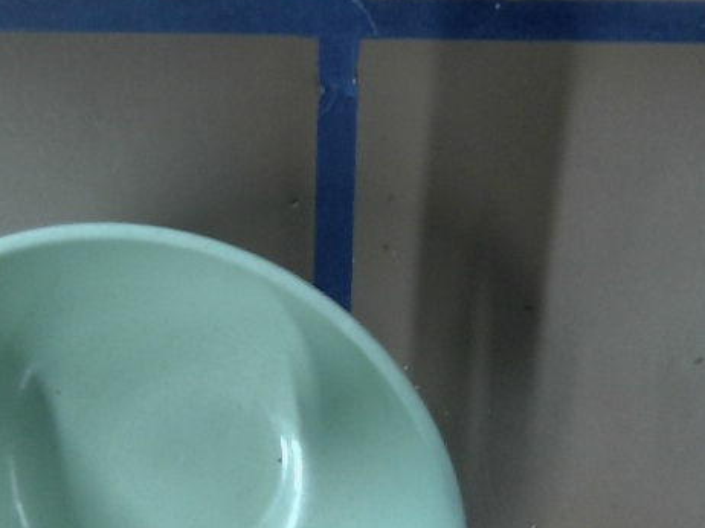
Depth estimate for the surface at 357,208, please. 7.1 inches
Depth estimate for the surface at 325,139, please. 7.0 inches
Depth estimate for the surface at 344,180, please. 7.0 inches
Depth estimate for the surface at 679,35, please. 6.9 inches
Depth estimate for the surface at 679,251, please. 7.2 inches
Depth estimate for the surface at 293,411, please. 7.1 inches
